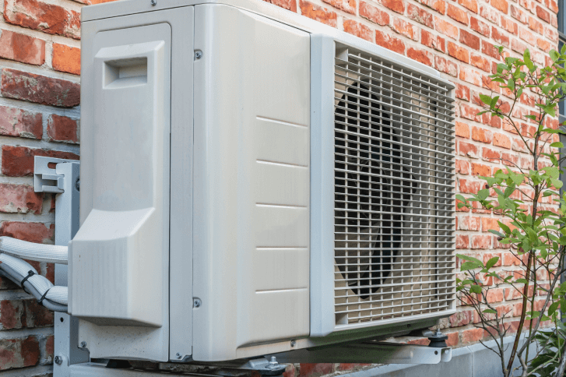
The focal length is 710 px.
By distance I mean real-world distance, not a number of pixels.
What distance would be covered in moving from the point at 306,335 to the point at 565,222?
1134 mm

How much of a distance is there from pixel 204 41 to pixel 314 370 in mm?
1370

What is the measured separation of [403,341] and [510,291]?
78 centimetres

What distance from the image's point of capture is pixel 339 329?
129 cm

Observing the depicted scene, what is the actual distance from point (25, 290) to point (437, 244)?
0.90 meters

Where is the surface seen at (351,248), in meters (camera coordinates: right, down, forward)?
(0.13, 0.11, 1.30)

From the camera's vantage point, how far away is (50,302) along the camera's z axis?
130 cm

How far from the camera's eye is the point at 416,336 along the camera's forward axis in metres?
1.66

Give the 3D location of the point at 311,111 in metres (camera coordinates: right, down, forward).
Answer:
(0.05, -0.14, 1.28)

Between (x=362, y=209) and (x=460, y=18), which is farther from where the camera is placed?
(x=460, y=18)

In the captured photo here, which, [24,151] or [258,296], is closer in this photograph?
[258,296]

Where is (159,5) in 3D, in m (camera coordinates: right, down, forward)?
(-0.20, -0.30, 1.16)

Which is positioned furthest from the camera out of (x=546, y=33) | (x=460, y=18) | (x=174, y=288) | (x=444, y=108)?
(x=546, y=33)

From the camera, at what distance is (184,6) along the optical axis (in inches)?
45.0

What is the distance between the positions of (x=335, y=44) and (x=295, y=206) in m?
0.31

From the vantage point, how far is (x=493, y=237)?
3.12 metres

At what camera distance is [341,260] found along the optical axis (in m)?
1.33

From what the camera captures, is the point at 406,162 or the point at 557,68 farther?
the point at 557,68

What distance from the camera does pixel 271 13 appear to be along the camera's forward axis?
124 centimetres

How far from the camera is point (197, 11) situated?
1131 millimetres

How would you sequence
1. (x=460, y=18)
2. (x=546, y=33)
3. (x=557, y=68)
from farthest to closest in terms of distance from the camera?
(x=546, y=33)
(x=460, y=18)
(x=557, y=68)

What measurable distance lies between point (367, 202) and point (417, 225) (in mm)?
245

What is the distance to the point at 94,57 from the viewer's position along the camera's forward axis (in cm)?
121
